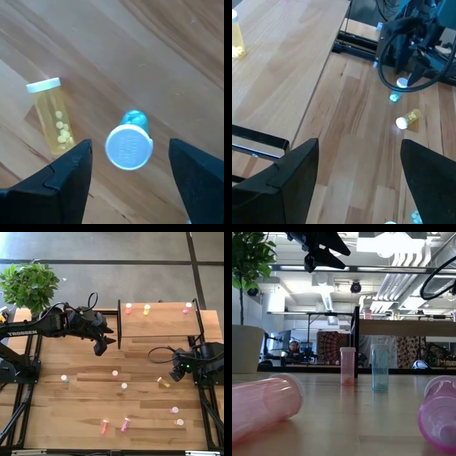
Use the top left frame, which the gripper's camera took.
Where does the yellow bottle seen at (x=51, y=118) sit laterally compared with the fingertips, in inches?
About 2.7 inches to the left.
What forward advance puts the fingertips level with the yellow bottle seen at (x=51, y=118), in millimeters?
Around 74 millimeters forward.
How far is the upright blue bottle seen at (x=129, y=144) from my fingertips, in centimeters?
About 0.3 centimeters straight-line.
